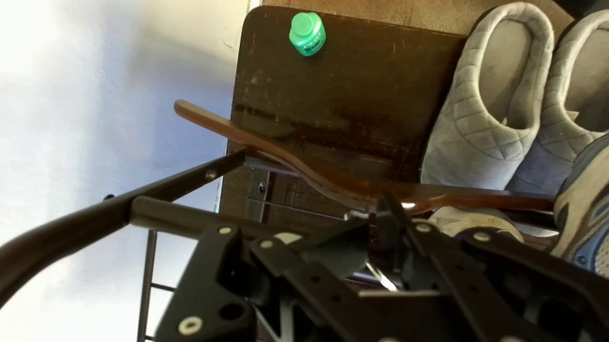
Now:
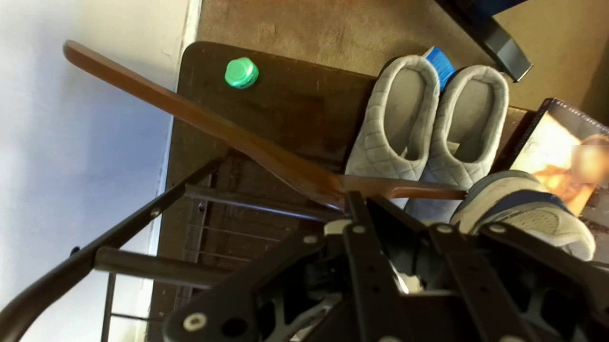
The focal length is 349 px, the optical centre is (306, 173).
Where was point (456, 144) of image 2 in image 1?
[575, 113]
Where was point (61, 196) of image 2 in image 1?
[126, 181]
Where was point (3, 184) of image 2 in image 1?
[72, 164]
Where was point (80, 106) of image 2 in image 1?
[146, 91]
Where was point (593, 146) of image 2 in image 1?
out of view
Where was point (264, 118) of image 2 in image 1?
[331, 89]
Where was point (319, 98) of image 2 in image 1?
[396, 63]
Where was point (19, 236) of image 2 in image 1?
hidden
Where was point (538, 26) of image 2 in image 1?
out of view
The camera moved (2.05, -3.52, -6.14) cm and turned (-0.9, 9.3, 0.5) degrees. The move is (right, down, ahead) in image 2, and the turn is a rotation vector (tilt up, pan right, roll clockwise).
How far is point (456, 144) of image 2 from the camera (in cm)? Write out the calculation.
Match in image 1: (575, 113)
Lens distortion: small
Corrected for the turn = (575, 113) rotated by (0.9, -9.3, -0.5) degrees = (494, 112)
Shift in x = 494 - 456 = 38 px
Pixels from centre = 494 - 306 = 188 px
Depth = (focal length * move right - pixels from centre * move ahead) / shift = (349 * 2.05 - 188 * (-6.14)) / 38 = (715.45 - (-1154.32)) / 38 = 1869.77 / 38 = 49.2 cm
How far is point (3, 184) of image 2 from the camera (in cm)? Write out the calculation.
Match in image 1: (72, 164)
Lens distortion: small
Corrected for the turn = (72, 164) rotated by (0.9, -9.3, -0.5) degrees = (-21, 159)
Shift in y = 159 - 184 = -25 px
Pixels from centre = 159 - 173 = -14 px
Depth = (focal length * move down - pixels from centre * move ahead) / shift = (349 * (-3.52) - (-14) * (-6.14)) / (-25) = (-1228.48 - 85.96) / (-25) = -1314.44 / (-25) = 52.6 cm
